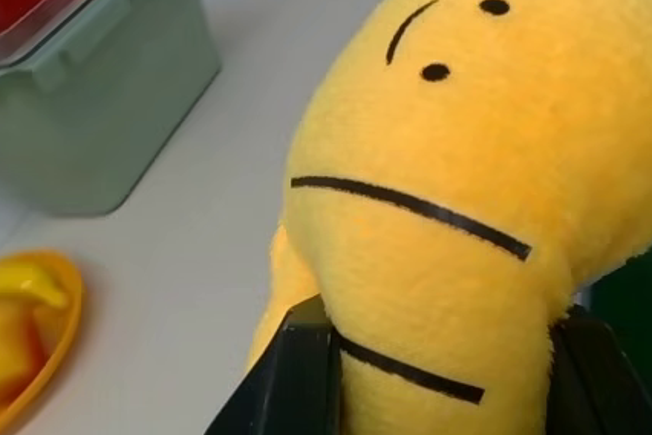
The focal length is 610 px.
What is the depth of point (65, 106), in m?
0.459
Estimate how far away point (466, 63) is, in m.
0.075
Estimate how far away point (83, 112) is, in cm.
47.5
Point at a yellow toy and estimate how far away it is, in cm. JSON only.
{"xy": [499, 141], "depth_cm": 7.1}
